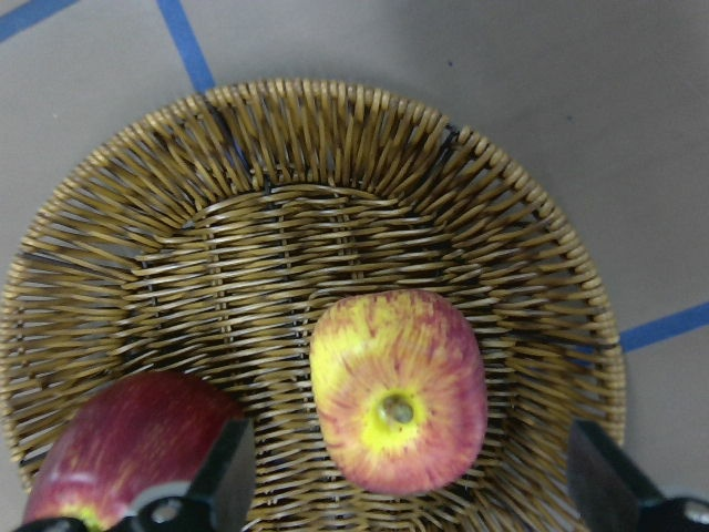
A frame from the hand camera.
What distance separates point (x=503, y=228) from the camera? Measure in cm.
The camera depth at point (x=503, y=228) is 21.4 centimetres.

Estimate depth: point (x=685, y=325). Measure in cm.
From the viewpoint of this photo, point (x=685, y=325) is 23.4 centimetres away.

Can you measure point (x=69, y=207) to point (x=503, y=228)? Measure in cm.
The distance separating point (x=69, y=207) and point (x=503, y=228) is roughly 18.0 centimetres.

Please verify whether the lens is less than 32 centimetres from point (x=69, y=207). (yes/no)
Yes.

